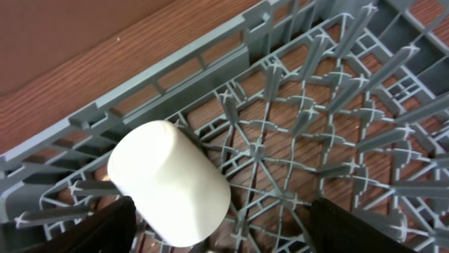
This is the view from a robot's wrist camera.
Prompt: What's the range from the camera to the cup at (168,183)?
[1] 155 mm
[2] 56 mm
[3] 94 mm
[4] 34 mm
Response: 1

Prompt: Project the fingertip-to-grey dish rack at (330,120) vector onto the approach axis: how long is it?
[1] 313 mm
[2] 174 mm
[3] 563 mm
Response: 2

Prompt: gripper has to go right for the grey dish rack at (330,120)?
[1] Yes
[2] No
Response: 1

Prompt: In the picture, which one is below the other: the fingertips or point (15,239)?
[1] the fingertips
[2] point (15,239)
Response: 2

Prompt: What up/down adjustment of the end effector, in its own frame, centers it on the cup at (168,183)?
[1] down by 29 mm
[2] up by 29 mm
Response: 1

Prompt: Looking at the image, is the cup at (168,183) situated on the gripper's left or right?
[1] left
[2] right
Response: 1

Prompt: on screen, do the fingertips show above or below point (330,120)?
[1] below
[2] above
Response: 1

